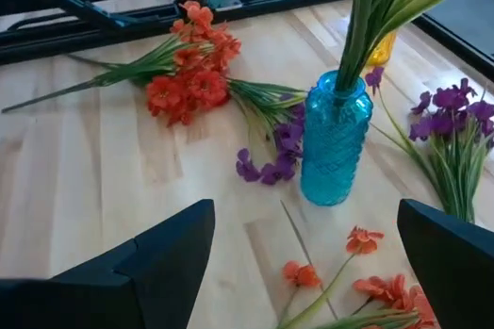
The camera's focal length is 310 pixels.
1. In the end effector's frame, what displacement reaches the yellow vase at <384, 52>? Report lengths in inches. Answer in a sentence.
In the end effector's own frame, reaching the yellow vase at <384, 52> takes a move of 5.4 in right, 2.0 in up and 15.6 in forward.
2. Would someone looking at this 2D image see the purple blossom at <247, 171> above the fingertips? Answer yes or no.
Yes.
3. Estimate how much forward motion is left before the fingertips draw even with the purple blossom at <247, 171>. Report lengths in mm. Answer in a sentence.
Depth-wise, along the approach, the purple blossom at <247, 171> lies in front of the fingers by 215 mm.
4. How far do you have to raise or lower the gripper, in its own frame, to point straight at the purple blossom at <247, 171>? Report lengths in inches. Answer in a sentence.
The up/down move of the end effector in its own frame that lines it up with the purple blossom at <247, 171> is 2.8 in down.
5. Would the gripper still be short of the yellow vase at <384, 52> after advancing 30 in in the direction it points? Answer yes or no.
no
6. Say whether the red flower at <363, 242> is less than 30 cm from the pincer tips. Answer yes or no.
yes
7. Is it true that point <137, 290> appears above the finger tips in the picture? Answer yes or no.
No.
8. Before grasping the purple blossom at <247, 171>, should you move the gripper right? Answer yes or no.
no
